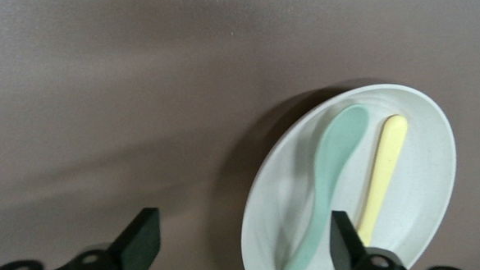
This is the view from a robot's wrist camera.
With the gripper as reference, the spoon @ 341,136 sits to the right.
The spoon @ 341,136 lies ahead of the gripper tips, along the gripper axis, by 7 cm.
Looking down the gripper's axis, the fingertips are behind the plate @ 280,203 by 7 cm.
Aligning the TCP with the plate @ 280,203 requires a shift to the right.
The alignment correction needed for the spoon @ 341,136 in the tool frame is 7 cm right and 4 cm up.
